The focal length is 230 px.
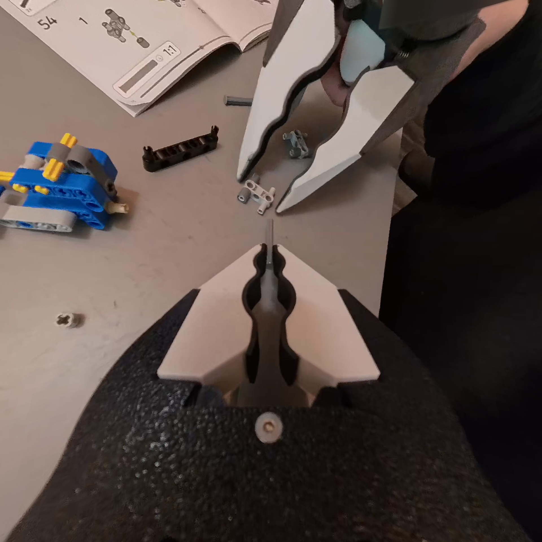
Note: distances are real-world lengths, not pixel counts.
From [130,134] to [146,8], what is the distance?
0.096 metres

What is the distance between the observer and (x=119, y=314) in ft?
0.387

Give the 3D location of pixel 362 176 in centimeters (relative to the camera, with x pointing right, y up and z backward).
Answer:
(9.3, 9.7, -23.1)

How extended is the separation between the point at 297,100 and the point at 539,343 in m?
0.215

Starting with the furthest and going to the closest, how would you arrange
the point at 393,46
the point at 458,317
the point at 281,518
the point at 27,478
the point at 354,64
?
the point at 458,317 → the point at 354,64 → the point at 393,46 → the point at 27,478 → the point at 281,518

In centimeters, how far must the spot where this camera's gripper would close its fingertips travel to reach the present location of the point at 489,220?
17.9

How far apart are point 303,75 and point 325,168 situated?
5.0cm

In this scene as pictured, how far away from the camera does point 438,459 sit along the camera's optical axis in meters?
0.049

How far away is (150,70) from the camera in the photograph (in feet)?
0.506

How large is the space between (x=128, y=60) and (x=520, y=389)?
31.4 cm

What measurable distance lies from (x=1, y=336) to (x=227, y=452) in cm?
12.0

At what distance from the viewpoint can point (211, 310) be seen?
8.6 cm

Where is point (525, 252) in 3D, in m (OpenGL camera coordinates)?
(0.176, 0.013, -0.157)

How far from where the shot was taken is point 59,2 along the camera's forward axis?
0.142m

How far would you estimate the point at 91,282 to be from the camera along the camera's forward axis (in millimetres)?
117

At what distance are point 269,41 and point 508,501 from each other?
0.907 ft

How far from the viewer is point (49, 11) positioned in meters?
0.140

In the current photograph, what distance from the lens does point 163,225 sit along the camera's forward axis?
13.9 centimetres

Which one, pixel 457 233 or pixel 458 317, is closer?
pixel 458 317

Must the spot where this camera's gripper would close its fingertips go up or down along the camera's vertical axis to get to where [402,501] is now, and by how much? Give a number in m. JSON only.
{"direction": "down", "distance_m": 0.055}

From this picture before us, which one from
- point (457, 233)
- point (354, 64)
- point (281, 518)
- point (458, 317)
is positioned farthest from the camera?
point (457, 233)

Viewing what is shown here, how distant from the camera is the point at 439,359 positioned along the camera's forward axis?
0.160 metres

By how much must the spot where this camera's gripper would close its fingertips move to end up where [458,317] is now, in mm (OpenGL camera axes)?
(136, -48, -13)

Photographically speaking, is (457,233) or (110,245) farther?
(457,233)

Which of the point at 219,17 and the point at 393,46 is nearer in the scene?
the point at 393,46

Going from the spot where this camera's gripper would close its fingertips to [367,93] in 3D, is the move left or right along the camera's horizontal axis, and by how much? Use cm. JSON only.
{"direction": "right", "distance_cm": 5.3}

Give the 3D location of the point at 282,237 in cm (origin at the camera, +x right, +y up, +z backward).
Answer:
(0.9, 2.5, -17.2)
